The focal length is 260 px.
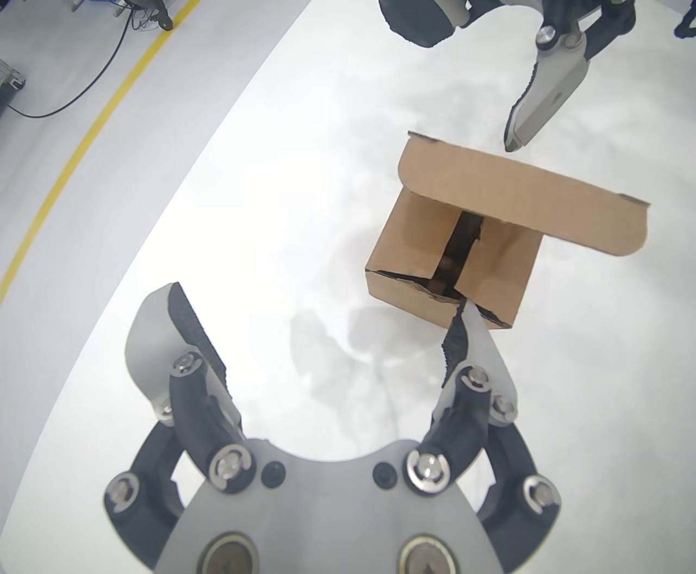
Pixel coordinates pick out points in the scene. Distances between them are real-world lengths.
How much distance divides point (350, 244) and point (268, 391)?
5.99 inches

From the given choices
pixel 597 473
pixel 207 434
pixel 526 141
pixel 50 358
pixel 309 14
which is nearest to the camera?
pixel 207 434

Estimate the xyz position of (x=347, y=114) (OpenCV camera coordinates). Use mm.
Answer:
(15, -183, 265)

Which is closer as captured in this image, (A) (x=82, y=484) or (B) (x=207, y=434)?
(B) (x=207, y=434)

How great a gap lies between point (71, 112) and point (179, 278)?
2.03 metres

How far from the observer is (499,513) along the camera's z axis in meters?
0.06

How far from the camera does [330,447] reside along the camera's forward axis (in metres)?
0.21

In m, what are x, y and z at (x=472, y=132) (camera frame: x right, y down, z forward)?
(0.133, -0.151, 0.241)

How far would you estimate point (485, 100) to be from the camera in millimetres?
243

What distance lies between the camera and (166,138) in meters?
1.15

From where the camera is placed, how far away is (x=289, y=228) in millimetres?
255

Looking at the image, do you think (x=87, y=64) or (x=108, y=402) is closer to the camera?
(x=108, y=402)

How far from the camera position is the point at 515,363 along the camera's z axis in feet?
0.67

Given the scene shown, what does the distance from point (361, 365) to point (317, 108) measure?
0.27 metres

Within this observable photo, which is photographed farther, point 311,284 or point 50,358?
point 50,358

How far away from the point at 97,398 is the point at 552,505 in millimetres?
368

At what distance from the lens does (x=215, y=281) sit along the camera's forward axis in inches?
10.18

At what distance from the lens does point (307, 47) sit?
0.946ft

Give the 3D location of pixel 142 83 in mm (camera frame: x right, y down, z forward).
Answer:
(-994, -1080, 1262)

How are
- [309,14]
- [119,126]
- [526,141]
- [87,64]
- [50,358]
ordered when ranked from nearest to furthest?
[526,141]
[309,14]
[50,358]
[119,126]
[87,64]

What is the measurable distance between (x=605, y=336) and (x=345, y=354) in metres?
0.21

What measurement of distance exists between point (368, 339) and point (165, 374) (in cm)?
17.1

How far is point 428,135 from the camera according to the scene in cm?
24.7
